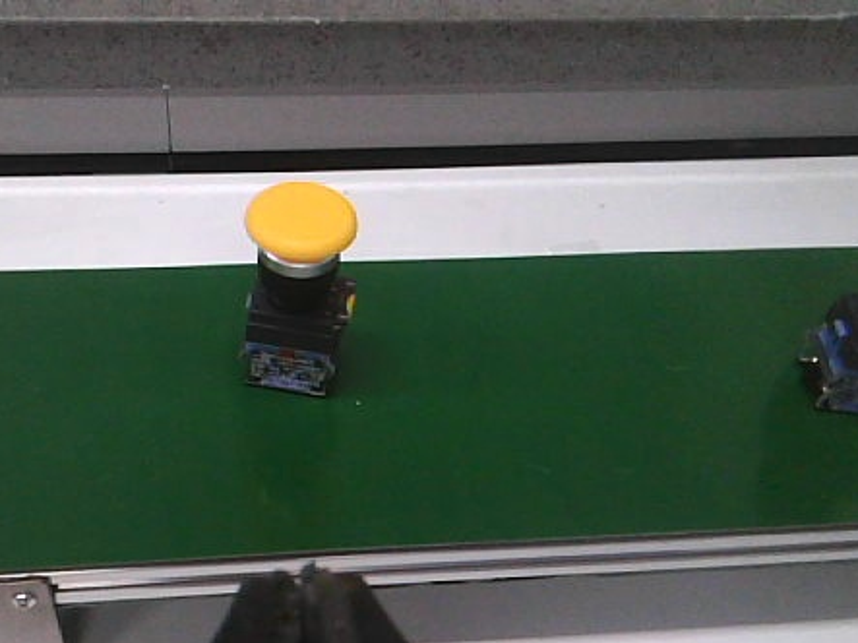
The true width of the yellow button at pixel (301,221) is 3.7 cm.
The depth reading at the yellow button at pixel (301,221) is 32.0 cm.
